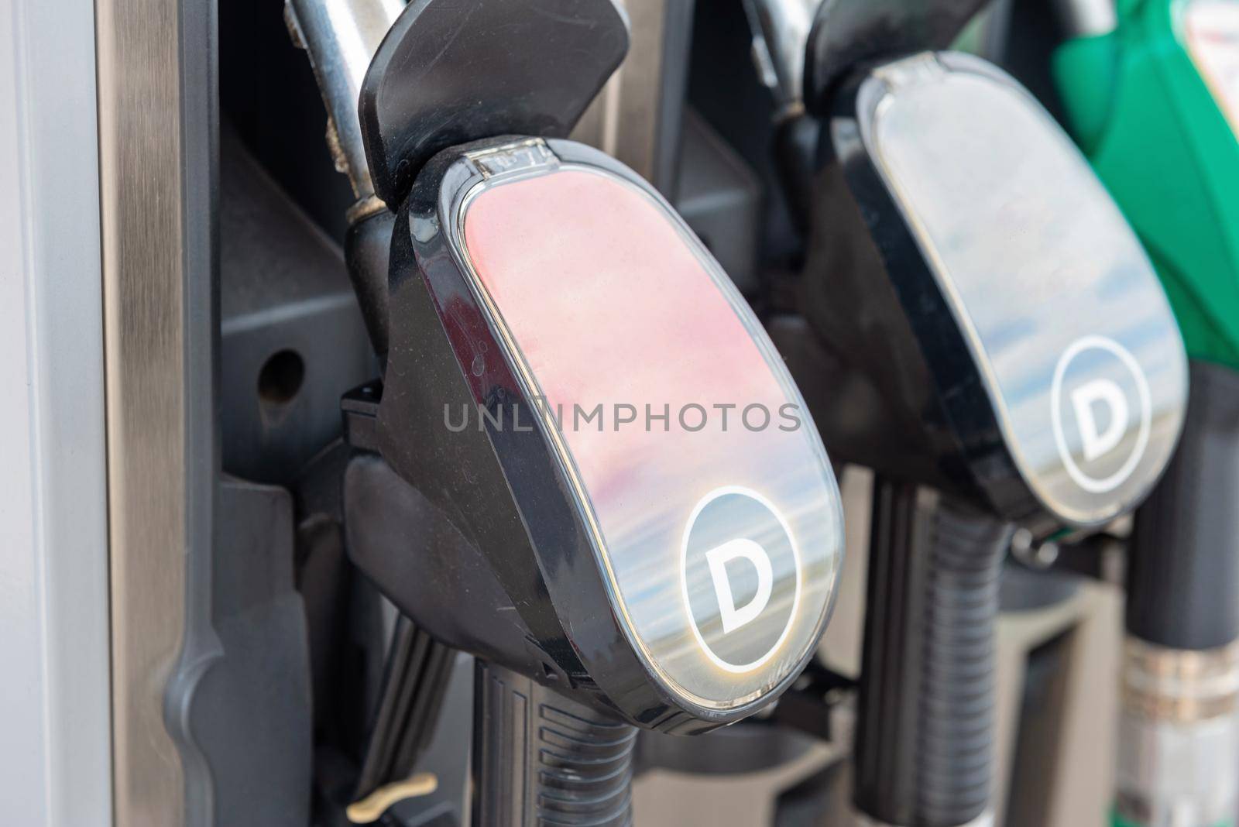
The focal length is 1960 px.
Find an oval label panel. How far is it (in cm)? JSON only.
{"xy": [664, 427], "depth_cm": 48.1}
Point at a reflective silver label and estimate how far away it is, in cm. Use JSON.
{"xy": [1034, 281], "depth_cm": 58.9}
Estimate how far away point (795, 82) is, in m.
0.625
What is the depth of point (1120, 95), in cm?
72.3
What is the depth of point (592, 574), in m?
0.460
